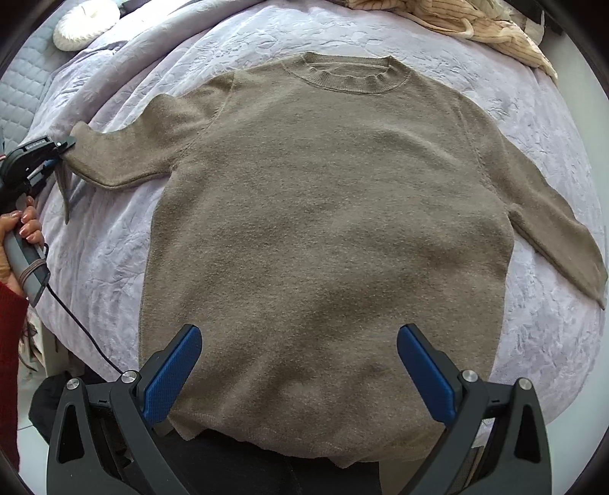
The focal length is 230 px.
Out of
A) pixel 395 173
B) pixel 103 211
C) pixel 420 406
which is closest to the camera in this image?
pixel 420 406

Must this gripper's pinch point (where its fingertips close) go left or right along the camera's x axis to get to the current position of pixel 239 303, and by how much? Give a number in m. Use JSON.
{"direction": "left", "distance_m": 0.053}

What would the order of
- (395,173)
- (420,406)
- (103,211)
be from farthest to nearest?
(103,211) > (395,173) > (420,406)

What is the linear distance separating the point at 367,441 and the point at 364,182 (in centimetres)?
24.4

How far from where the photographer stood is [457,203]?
0.192 meters

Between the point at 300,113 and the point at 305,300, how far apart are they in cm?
20.1

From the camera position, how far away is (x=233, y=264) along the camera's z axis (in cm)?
20.8

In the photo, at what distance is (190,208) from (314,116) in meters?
0.168

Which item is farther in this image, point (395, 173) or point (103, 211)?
point (103, 211)

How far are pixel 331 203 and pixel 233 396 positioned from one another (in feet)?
0.651

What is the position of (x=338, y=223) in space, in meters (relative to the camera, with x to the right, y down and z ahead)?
(0.035, -0.031, 0.201)

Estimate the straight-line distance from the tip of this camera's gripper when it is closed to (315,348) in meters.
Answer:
0.067

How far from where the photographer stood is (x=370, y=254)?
0.628 ft

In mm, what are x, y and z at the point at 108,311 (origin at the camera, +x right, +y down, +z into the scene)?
(-254, 70, 231)

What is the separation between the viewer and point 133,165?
24.7 centimetres

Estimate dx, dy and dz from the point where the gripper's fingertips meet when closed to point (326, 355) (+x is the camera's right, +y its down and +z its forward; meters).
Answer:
(0.022, 0.042, 0.053)

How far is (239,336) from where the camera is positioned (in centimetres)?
19.1

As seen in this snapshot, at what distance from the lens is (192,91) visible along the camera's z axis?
26.1 centimetres

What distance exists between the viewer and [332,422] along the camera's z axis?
6.70 inches

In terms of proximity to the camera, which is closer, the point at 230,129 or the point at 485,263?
the point at 485,263

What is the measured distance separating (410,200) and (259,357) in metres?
0.196

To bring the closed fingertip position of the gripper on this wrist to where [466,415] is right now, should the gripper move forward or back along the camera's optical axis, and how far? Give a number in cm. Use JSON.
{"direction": "back", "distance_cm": 8.3}

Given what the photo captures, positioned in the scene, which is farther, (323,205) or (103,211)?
(103,211)

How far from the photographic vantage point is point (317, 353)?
183mm

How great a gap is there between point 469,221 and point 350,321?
6.13 inches

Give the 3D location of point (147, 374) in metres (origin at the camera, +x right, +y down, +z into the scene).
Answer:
(-0.059, 0.045, 0.069)

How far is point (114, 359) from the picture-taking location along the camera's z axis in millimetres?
220
